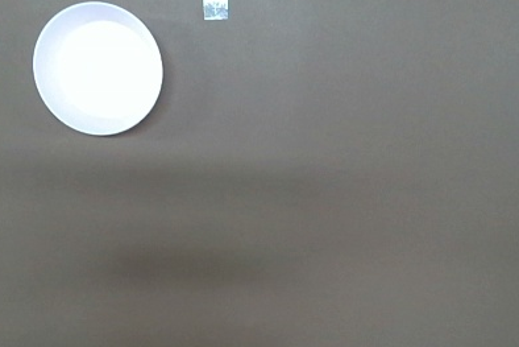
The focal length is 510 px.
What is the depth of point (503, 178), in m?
0.561
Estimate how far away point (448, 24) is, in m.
0.512
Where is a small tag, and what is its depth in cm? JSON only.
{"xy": [216, 3], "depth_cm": 49.9}
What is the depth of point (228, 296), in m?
0.589
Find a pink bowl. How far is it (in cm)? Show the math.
Location: (99, 70)
Edges: (98, 1), (98, 135)
Size in the image = 135 - 1 = 134 px
Real size ≈ 12.8 cm
Distance from the camera = focal length × real size / size in the image = 510 × 12.8 / 134 = 48.7 cm
